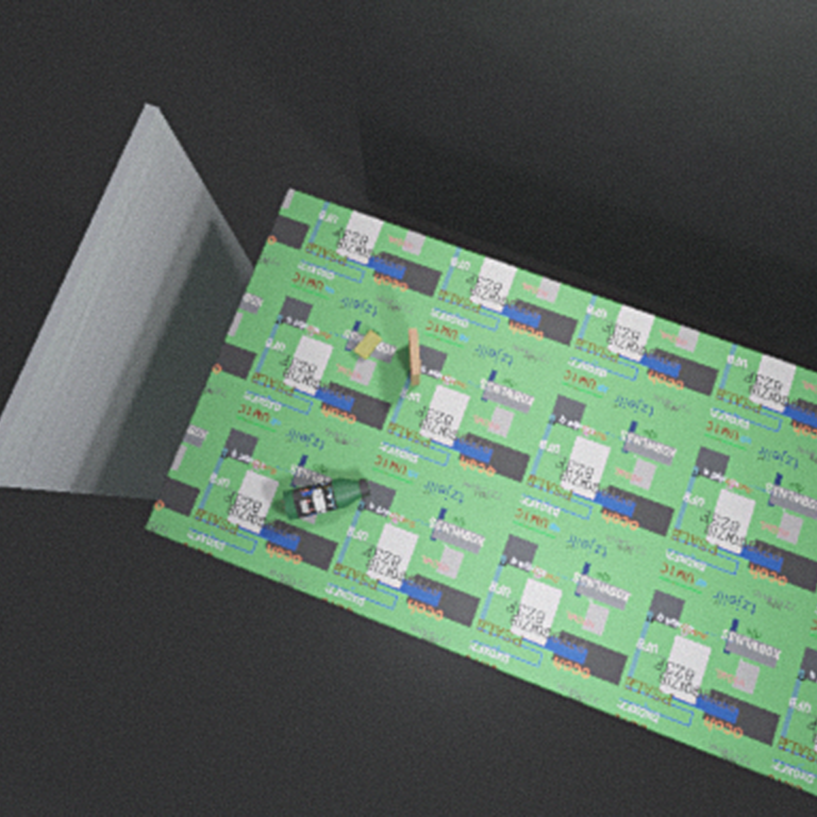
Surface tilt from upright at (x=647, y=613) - 90°
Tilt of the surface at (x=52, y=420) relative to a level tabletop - 90°
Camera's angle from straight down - 9°
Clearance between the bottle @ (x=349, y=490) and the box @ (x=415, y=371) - 163 mm
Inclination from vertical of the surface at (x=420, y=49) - 0°
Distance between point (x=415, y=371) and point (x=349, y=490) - 206 mm
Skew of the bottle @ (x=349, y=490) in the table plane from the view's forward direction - 75°
